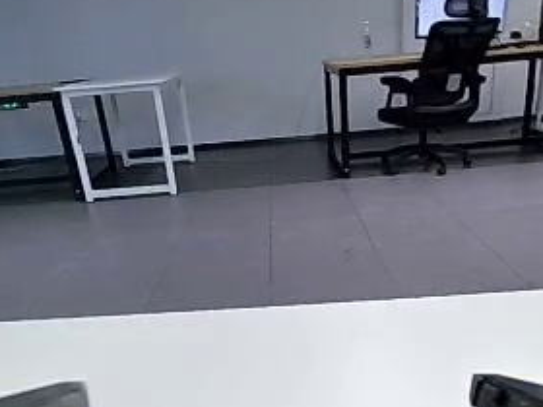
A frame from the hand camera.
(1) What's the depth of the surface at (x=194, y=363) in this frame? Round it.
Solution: Maybe 37 centimetres.
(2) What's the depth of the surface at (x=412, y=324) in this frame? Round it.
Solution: Maybe 39 centimetres.
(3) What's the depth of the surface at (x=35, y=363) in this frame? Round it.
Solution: Maybe 39 centimetres.
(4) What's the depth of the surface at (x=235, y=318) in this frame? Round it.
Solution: Maybe 43 centimetres.
